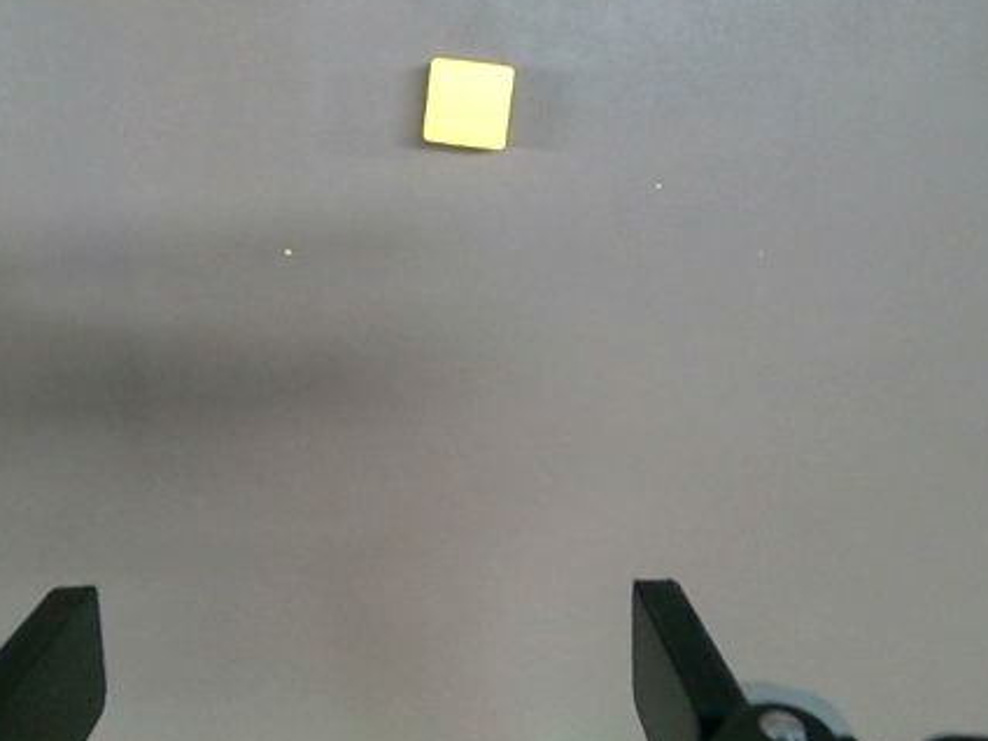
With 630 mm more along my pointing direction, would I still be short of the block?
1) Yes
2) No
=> 2
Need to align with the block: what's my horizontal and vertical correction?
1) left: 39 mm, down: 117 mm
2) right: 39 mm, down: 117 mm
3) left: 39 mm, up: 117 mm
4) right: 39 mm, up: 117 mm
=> 4
